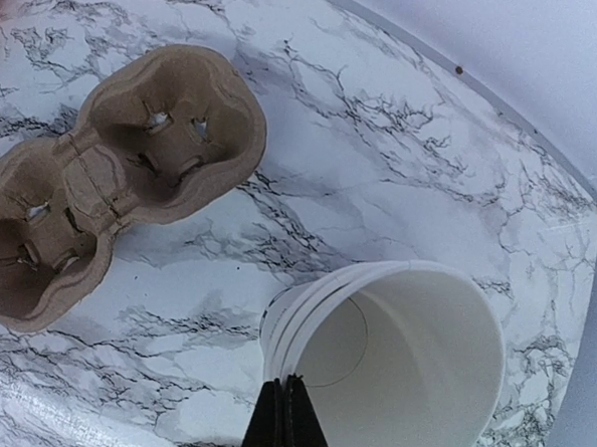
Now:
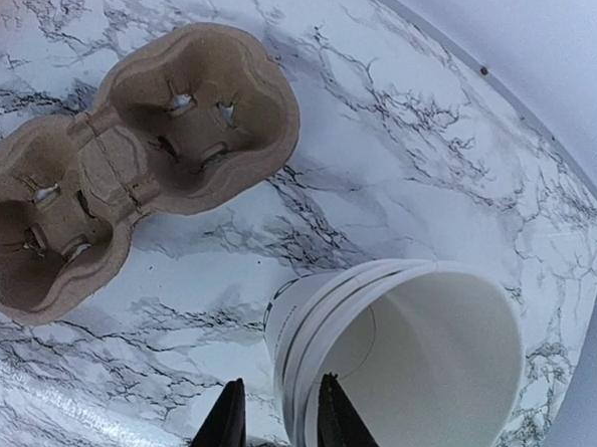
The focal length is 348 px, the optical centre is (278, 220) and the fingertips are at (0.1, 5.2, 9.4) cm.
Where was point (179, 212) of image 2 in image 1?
[155, 221]
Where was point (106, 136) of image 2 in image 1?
[86, 154]
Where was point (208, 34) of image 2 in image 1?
[178, 55]
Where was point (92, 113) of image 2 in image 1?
[75, 134]
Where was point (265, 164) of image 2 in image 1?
[234, 172]
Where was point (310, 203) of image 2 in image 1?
[285, 209]
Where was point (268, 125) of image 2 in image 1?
[238, 136]
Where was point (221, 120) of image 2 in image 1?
[196, 135]
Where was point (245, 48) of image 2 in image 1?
[213, 66]
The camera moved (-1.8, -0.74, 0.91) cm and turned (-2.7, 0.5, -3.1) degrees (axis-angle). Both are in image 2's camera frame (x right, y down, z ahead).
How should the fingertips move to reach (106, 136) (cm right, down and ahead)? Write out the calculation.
Same point in image 1: (86, 154)
Lens distortion: too large to triangulate
Depth: about 16.6 cm
Right of the camera: about -9.2 cm
Down from the camera: about -4.5 cm
Offset = (right, down, depth) - fingertips = (-9.2, -4.5, 16.6) - (0.1, 5.2, 9.4) = (-9.3, -9.7, 7.2) cm
If I closed now, would that point be between the fingertips? no
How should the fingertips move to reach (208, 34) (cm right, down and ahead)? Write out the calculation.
Same point in image 1: (178, 55)
Lens distortion: too large to triangulate
Depth: about 18.4 cm
Right of the camera: about -4.1 cm
Down from the camera: about -11.0 cm
Offset = (right, down, depth) - fingertips = (-4.1, -11.0, 18.4) - (0.1, 5.2, 9.4) = (-4.2, -16.2, 9.0) cm
If I closed now, would that point be between the fingertips? no
